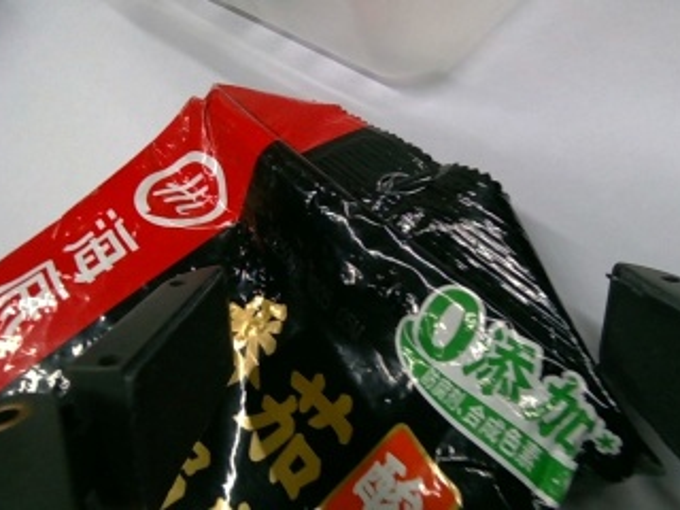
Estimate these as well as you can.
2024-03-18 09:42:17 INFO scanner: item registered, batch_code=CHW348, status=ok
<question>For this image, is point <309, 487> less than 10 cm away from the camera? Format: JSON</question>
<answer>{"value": true}</answer>
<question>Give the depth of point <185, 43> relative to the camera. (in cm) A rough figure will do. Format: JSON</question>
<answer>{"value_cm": 22}</answer>
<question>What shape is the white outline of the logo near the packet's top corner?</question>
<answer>It is a rounded, roughly heart-like shape.</answer>
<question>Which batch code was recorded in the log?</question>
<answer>CHW348</answer>
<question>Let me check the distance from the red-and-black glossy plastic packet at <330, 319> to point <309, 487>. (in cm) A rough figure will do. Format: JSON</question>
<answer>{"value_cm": 3}</answer>
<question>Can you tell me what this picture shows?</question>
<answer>A shiny food packet with Chinese writing lies on a white surface between two dark gripper jaws, with a pale translucent object behind it.</answer>
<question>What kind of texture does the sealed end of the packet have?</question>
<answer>Crimped ridges</answer>
